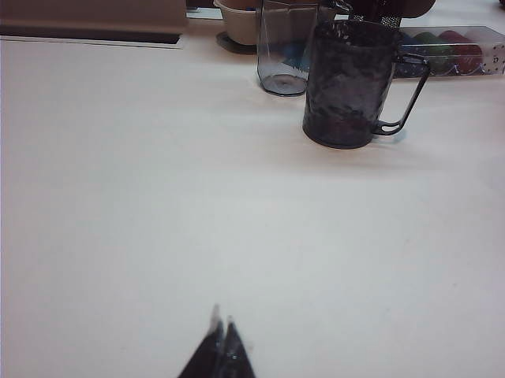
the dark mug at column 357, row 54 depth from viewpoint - 28.9 cm
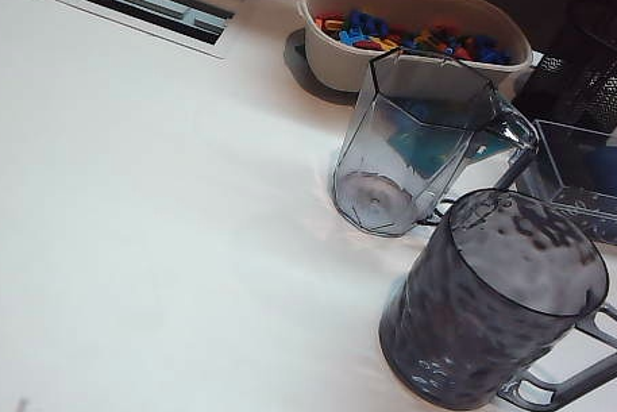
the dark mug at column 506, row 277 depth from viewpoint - 34.2 cm
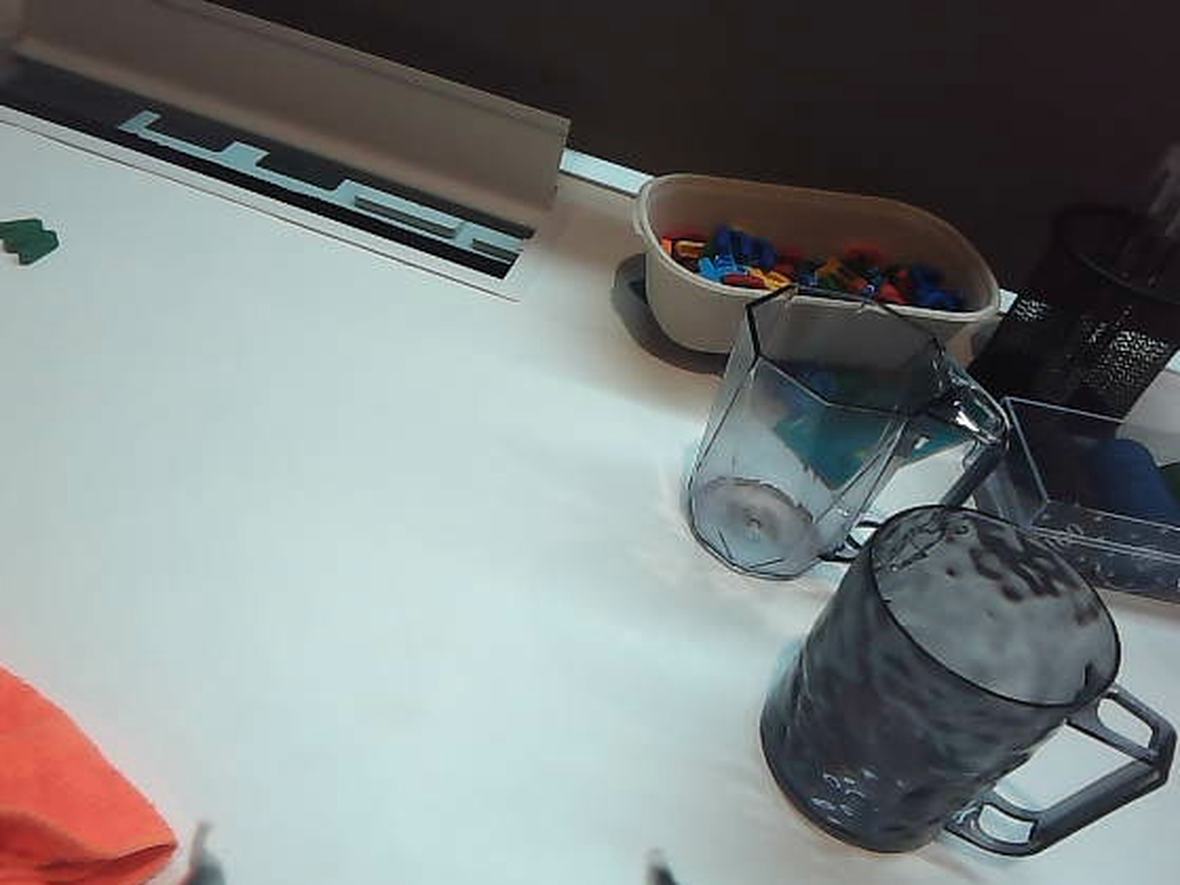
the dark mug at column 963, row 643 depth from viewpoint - 34.4 cm
